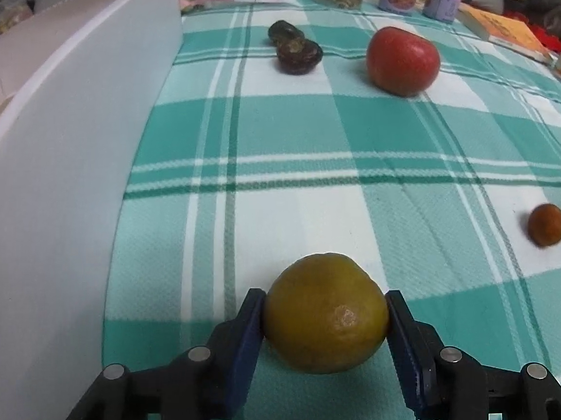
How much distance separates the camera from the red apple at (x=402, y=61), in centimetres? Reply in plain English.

The red apple at (x=402, y=61) sits 21.6 centimetres from the camera.

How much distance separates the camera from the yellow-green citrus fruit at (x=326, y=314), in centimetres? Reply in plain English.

The yellow-green citrus fruit at (x=326, y=314) sits 9.3 centimetres from the camera.

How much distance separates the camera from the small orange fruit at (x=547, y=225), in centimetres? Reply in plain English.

The small orange fruit at (x=547, y=225) sits 16.2 centimetres from the camera.

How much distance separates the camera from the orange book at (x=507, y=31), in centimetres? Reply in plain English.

The orange book at (x=507, y=31) sits 44.7 centimetres from the camera.

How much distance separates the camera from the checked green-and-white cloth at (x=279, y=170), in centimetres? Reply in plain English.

The checked green-and-white cloth at (x=279, y=170) sits 18.3 centimetres from the camera.

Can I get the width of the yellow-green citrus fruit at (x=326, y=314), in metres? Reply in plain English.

To grasp the yellow-green citrus fruit at (x=326, y=314), the gripper must open about 0.044 metres.

